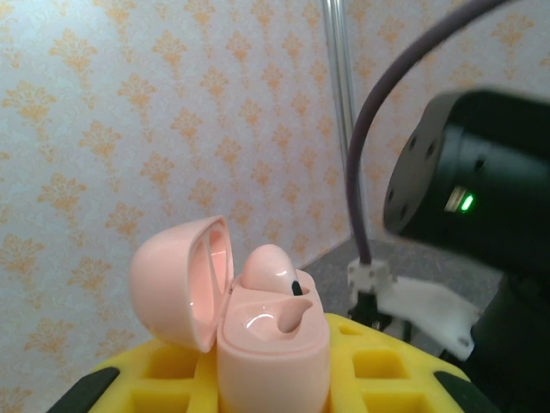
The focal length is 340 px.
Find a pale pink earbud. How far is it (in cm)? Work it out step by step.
Position in the image: (268, 271)
Edges: (245, 264), (295, 271)
Size in the image = √((295 - 245)² + (271 - 264)²) = 50 px
True size ≈ 1.2 cm
Depth = focal length · true size / size in the image = 340 · 1.2 / 50 = 8.2 cm
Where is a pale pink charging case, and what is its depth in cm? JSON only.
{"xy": [293, 360], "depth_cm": 5.1}
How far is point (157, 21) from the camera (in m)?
0.532
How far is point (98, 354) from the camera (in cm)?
51.4
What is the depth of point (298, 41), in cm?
73.3
